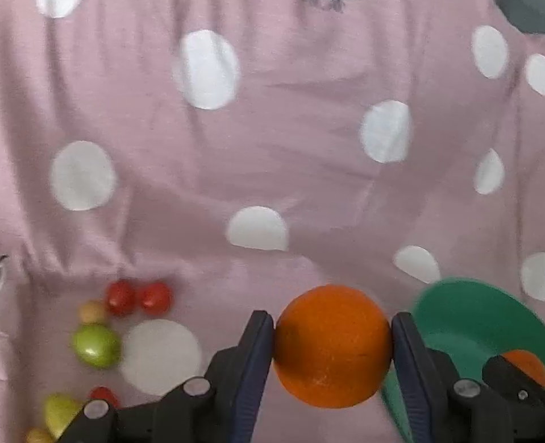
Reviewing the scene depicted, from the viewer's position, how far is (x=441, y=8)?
30.1cm

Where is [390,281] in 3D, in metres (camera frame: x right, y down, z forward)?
(0.130, 0.066, 0.366)

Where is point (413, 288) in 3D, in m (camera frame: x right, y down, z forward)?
(0.155, 0.074, 0.361)

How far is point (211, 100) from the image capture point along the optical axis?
12.04 inches

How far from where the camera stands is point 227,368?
0.290 ft

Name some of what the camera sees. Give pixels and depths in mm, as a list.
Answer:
- small red fruits (155, 298): 281 mm
- spotted pink cloth (277, 117): 323 mm

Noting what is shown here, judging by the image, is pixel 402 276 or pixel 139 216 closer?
pixel 139 216

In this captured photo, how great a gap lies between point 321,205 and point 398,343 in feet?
0.964

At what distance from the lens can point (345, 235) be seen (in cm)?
40.5

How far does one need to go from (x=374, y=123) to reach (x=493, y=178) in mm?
230

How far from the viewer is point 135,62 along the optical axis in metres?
0.282

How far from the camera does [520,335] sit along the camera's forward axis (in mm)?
280

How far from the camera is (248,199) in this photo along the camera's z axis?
0.372 m

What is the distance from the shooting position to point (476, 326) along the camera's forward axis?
30.5cm

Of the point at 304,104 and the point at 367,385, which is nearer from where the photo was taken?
the point at 367,385

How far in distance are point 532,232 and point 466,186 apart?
123 mm

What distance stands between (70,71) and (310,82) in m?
0.238

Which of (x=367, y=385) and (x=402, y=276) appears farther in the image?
(x=402, y=276)
